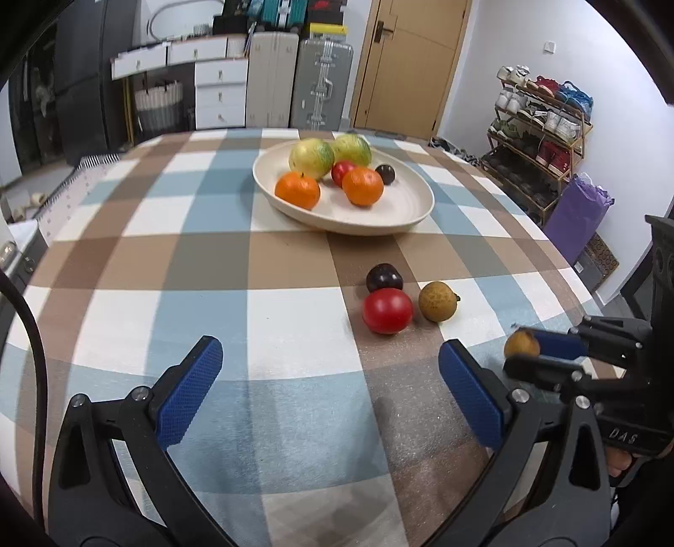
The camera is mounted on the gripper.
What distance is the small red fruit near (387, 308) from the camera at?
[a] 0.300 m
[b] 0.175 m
b
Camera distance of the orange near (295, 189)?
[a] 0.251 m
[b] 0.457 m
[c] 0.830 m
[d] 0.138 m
a
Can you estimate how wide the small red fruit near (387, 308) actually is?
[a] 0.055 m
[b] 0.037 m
b
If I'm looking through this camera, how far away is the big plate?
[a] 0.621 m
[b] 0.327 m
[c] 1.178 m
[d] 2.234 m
b
